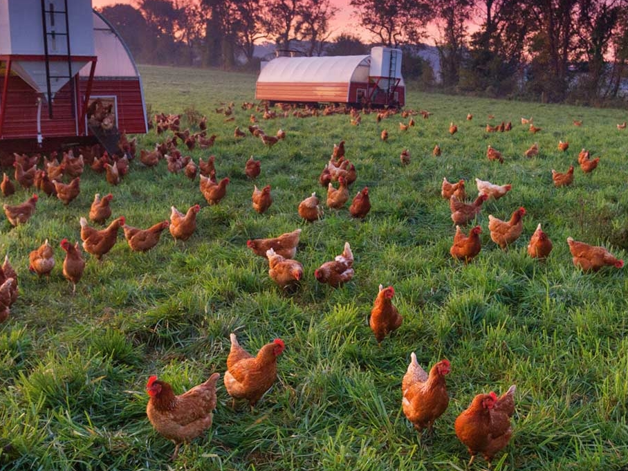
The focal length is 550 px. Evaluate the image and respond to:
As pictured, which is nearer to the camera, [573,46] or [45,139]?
[45,139]

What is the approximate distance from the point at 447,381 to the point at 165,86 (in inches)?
1664

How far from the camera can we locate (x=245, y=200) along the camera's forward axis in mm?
8897

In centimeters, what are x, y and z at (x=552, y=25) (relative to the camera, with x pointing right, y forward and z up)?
(1855, 4242, 1623)

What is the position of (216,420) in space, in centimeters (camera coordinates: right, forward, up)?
(-63, 358, -121)

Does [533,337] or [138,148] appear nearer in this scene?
[533,337]

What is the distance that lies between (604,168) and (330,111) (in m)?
17.3

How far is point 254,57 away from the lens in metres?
72.8

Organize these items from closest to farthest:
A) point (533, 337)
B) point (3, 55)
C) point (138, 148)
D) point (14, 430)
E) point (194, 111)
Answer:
point (14, 430) → point (533, 337) → point (3, 55) → point (138, 148) → point (194, 111)

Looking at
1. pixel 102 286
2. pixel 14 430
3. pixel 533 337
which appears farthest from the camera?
pixel 102 286

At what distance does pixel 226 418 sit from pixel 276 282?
1.90 m

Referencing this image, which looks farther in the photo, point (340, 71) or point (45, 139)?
point (340, 71)

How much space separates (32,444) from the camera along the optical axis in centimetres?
321

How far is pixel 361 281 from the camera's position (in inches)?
220

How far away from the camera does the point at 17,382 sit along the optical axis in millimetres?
3924

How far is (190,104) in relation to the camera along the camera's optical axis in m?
28.2

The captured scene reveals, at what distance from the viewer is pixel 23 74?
11174mm

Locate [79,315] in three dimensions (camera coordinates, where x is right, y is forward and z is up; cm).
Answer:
(-210, 500, -72)

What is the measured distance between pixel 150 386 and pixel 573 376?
2867 mm

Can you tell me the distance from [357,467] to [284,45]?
234ft

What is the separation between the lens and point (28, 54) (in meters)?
11.0

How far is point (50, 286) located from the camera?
5.56 metres

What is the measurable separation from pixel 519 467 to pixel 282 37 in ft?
242
